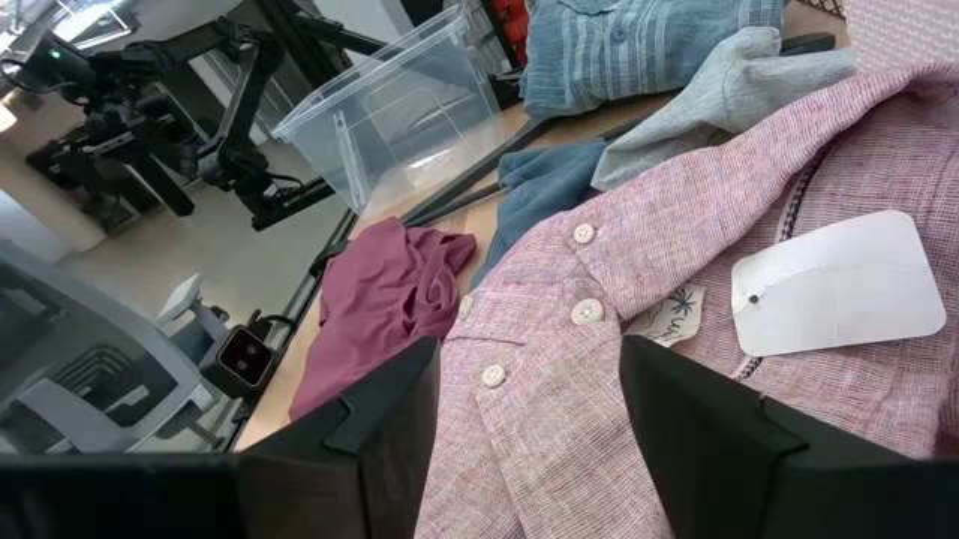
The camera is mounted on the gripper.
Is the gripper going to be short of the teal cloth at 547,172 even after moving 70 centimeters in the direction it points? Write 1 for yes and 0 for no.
0
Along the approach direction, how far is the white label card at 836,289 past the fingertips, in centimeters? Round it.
Roughly 3 centimeters ahead of the tips.
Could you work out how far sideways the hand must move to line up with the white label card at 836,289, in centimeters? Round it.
Probably 9 centimeters right.
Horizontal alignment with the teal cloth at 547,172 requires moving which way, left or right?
Right, I think.
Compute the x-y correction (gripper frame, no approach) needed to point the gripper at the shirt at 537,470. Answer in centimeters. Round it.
It's 1 centimeter right and 5 centimeters down.
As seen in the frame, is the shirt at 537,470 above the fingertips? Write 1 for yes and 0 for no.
0.
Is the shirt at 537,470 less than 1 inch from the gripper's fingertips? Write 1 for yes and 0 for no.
0
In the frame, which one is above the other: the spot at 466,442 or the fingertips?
In the frame, the fingertips are above the spot at 466,442.
